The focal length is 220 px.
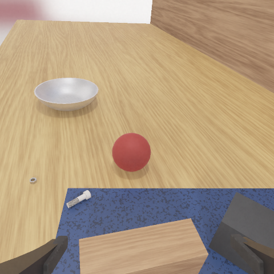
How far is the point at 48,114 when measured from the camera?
20.68 inches

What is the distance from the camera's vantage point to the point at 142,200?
34.1cm

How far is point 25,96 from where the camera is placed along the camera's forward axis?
58.7 centimetres

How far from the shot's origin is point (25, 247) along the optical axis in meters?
0.273

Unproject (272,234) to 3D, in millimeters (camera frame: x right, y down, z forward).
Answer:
(151, 109, 247)

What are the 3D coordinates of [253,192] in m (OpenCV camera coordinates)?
(0.195, 0.092, 0.372)

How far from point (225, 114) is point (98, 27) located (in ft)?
3.690

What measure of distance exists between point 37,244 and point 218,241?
22.5 centimetres

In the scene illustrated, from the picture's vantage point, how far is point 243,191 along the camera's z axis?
1.220ft

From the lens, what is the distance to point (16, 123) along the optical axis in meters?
0.485

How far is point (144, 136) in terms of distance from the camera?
1.574 feet

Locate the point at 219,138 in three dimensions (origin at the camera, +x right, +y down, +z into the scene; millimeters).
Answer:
(184, 4, 494)

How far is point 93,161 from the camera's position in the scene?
40.6cm

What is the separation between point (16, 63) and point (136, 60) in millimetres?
442

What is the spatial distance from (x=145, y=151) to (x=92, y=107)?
26.4cm

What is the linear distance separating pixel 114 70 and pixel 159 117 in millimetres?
331

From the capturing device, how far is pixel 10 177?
361 mm
